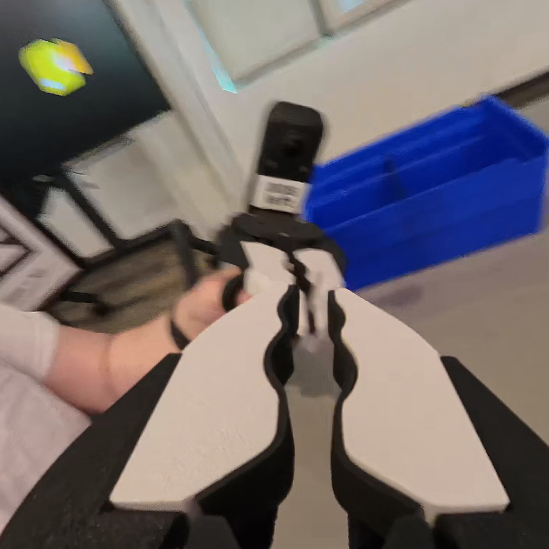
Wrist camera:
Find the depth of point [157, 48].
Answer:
246.7 centimeters
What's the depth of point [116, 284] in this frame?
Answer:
312.6 centimeters
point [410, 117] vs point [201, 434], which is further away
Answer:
Point [410, 117]
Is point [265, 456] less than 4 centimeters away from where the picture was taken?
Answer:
Nope
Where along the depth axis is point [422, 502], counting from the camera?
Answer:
5.6 centimeters
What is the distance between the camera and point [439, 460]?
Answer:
6.3 centimeters
